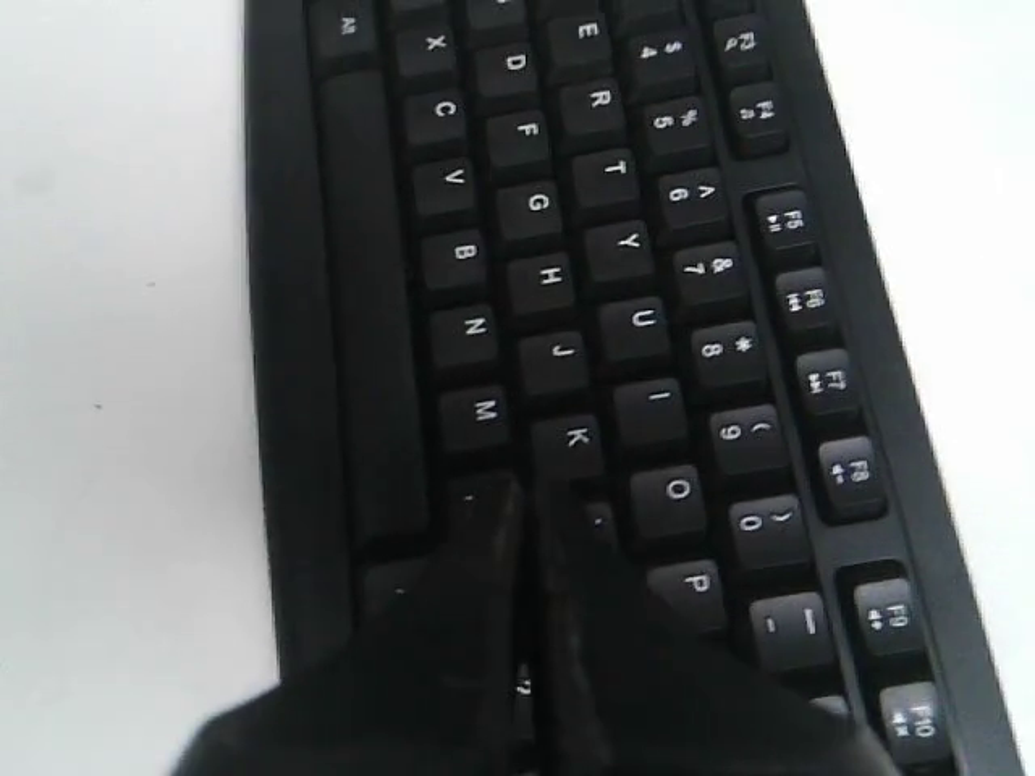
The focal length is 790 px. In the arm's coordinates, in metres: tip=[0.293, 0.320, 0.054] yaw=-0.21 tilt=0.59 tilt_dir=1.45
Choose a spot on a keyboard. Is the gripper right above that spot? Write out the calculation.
Keyboard: at (558, 238)
Going straight down, the gripper lands at: (532, 570)
Gap right in the picture ≈ 0.006 m
Gap up in the picture ≈ 0.075 m
Picture right, in the arm's axes = (cos(yaw), sin(yaw)) = (cos(-0.21), sin(-0.21)) = (0.978, -0.208)
Picture up, in the arm's axes = (-sin(yaw), cos(yaw)) = (0.208, 0.978)
Move = gap right * picture right + gap up * picture up = 0.006 * (0.978, -0.208) + 0.075 * (0.208, 0.978) = (0.021, 0.072) m
Target = tip + move = (0.293, 0.320) + (0.021, 0.072) = (0.314, 0.392) m
Distance to move = sqrt(0.021^2 + 0.072^2) = 0.075 m
Lined up (within 0.02 m)? 0.075 >= 0.02, so no
